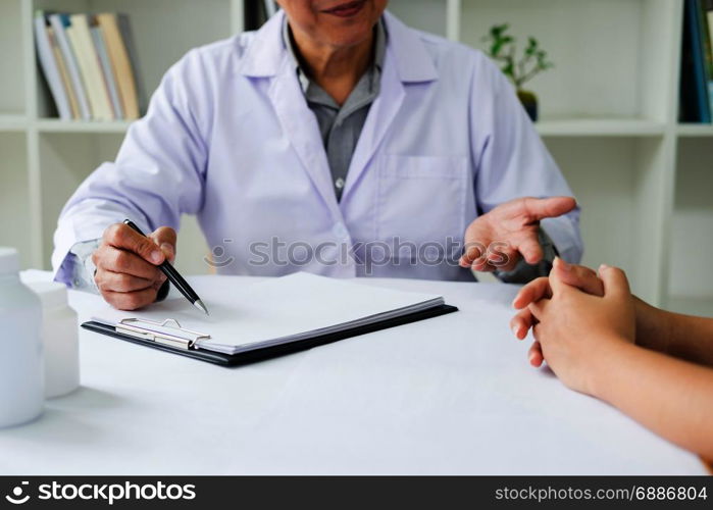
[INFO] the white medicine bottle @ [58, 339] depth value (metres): 1.1
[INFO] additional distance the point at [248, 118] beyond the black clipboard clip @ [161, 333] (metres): 0.6
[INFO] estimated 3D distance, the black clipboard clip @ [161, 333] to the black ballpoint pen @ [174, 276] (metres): 0.1
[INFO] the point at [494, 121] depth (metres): 1.9
